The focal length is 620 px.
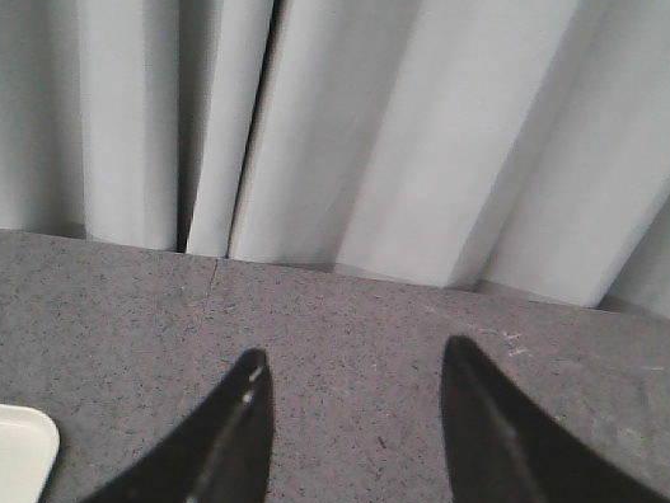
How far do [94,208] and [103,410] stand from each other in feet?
0.73

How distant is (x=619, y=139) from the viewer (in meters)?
0.57

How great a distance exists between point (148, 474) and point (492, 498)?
44mm

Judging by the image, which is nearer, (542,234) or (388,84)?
(388,84)

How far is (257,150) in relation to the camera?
565 mm

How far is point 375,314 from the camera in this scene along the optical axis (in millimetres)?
635

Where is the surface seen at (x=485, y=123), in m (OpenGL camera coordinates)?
(0.134, 0.114, -0.547)

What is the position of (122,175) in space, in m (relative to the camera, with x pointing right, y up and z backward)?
(-0.200, 0.072, -0.597)

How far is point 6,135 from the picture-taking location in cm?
57.4

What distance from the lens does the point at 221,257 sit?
0.66 meters

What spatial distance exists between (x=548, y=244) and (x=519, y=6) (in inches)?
11.06

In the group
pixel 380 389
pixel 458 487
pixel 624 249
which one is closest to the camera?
pixel 458 487

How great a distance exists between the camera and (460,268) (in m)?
0.67

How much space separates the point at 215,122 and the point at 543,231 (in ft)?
1.18

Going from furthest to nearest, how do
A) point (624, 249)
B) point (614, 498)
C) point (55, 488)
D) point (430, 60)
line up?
point (624, 249), point (430, 60), point (55, 488), point (614, 498)

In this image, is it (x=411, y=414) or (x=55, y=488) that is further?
(x=411, y=414)

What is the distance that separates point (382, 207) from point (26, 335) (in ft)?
1.14

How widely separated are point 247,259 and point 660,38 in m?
0.44

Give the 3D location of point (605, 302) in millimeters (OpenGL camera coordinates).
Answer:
(314, -60, -717)

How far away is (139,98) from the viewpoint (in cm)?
53.4

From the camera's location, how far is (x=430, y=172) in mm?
599

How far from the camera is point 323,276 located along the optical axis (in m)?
0.66

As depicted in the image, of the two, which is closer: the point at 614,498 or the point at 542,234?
the point at 614,498
